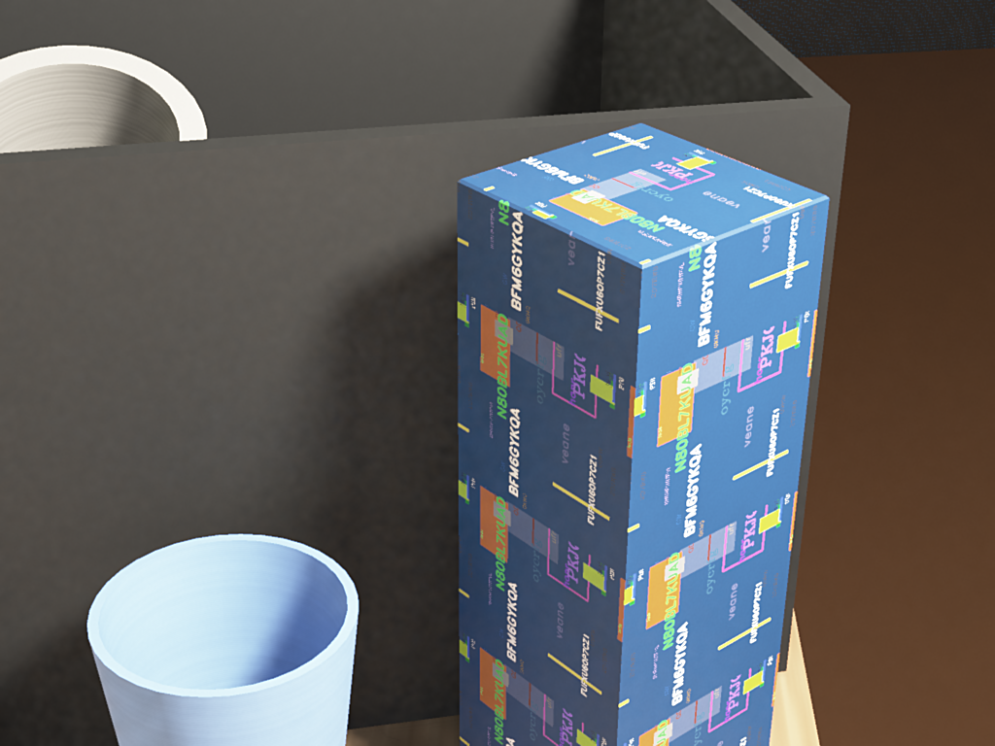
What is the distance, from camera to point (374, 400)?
1.761ft

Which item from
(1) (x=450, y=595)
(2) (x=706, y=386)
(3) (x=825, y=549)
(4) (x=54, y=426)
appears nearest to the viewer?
(2) (x=706, y=386)

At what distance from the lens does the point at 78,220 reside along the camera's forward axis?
0.488 m

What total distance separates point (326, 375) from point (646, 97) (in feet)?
0.787

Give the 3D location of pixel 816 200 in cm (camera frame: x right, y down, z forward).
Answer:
(8.5, -4.6, 45.3)

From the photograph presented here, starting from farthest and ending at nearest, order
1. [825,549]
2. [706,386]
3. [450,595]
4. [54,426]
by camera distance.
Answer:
[825,549] > [450,595] > [54,426] > [706,386]

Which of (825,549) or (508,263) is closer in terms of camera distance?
(508,263)

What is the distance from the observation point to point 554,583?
1.600 feet

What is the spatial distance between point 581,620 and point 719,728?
0.234 feet

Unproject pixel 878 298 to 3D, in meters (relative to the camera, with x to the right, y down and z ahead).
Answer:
(0.681, -0.133, 3.032)

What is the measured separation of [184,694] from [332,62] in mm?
362

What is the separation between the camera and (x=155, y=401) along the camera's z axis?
0.521 m

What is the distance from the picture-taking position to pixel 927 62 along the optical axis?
418.5 centimetres

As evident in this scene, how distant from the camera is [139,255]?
497 millimetres

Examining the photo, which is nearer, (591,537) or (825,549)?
(591,537)

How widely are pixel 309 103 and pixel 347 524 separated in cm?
25.8

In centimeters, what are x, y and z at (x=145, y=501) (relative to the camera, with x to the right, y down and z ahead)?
(-11.1, 4.1, 53.7)

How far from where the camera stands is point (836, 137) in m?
0.526

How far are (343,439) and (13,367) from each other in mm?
104

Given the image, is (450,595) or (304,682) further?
(450,595)

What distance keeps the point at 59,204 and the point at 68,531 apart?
112 mm

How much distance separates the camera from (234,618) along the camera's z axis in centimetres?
53.0

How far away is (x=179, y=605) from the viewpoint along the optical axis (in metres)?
0.522
